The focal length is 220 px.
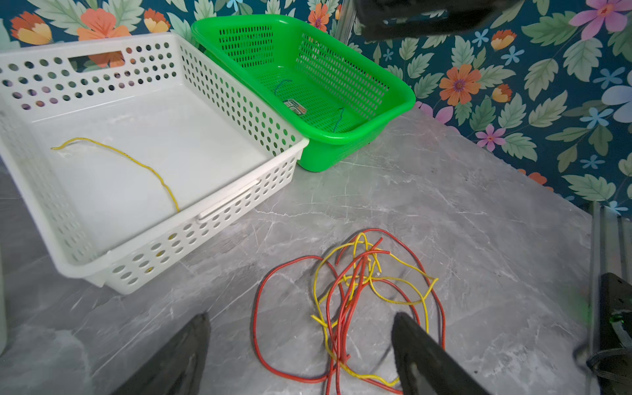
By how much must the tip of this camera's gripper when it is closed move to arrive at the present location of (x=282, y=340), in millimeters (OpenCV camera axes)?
(-23, 83, 126)

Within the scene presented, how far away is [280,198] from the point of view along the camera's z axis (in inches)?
12.92

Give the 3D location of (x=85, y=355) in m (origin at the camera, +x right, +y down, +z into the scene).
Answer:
(-0.188, 0.126, 0.188)

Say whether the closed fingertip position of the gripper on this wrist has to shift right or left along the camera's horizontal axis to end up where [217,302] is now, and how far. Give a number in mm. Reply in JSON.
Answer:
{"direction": "left", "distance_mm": 92}

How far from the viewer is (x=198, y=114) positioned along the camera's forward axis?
40.2cm

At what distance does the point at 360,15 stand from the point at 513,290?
0.387m

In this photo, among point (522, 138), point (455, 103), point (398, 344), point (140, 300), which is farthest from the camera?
point (455, 103)

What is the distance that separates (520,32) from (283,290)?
66.0cm

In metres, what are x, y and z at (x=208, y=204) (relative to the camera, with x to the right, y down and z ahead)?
(-0.091, 0.005, 0.207)

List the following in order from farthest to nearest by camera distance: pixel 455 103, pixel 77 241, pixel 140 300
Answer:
pixel 455 103 > pixel 140 300 > pixel 77 241

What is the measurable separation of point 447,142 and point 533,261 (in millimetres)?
276

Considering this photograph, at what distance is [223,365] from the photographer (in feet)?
0.660

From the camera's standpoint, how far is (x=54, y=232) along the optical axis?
0.166 meters

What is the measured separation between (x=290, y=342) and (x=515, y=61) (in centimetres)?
67.4

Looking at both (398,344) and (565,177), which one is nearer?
(398,344)

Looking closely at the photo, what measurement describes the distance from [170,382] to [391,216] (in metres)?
0.336

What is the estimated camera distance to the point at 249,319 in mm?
227

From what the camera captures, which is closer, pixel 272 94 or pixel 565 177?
pixel 272 94

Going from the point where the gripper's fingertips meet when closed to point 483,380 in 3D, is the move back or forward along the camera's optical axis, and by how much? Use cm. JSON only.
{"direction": "back", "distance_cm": 3.5}

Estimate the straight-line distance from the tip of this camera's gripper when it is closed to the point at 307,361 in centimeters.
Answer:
15.5

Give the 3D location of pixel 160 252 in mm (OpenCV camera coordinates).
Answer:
(-142, 50, 217)

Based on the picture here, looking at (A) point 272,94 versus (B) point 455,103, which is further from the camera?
(B) point 455,103

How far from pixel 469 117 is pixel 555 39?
0.181m

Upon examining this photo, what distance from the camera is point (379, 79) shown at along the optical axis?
432 mm

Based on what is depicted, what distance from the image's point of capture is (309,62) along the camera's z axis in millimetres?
531

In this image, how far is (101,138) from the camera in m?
0.326

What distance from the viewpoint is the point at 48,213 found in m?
0.182
